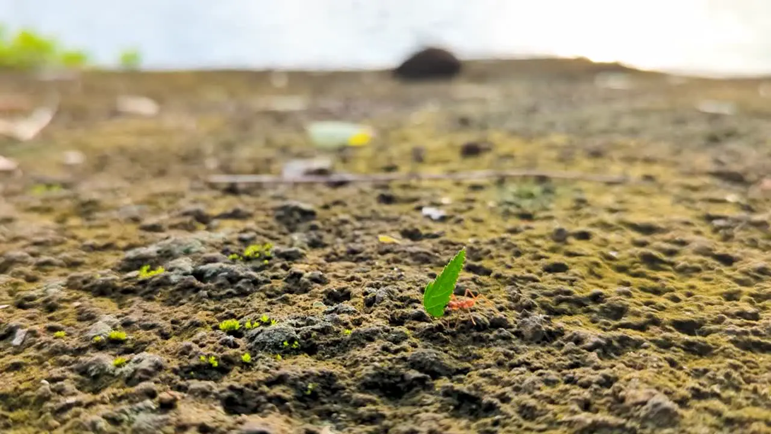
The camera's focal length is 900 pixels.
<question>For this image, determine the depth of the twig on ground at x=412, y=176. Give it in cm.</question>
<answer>Approx. 21.9 cm</answer>
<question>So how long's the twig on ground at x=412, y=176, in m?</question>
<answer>Approx. 0.101 m</answer>
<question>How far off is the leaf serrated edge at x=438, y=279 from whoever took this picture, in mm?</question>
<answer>Approx. 149 mm</answer>
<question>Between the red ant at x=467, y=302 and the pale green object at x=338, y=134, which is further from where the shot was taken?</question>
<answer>The pale green object</answer>
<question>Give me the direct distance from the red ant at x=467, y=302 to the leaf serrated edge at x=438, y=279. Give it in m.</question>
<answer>Approx. 0.008 m</answer>
